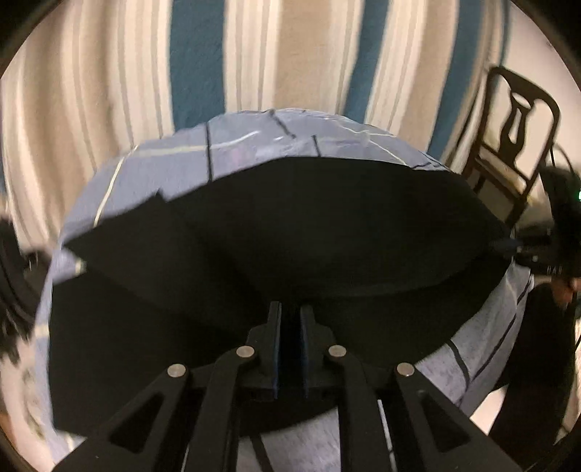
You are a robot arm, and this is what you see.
Input: How far away does the point at column 330, row 67 sit from the point where this was shot in centimeters?
Output: 46.7 centimeters
Input: If I'm looking through this camera, how far away is the point at column 142, row 319 in centimeters?
Output: 12.6 centimeters
Input: When you look at this photo, can you tell me which of the two, the point at column 279, row 65 or the point at column 286, row 142, is positioned farther away from the camera that took it?
Output: the point at column 279, row 65
Input: Q: distance between the point at column 142, row 319 and the point at column 286, row 142 in centimeters?
Output: 29.6 centimeters
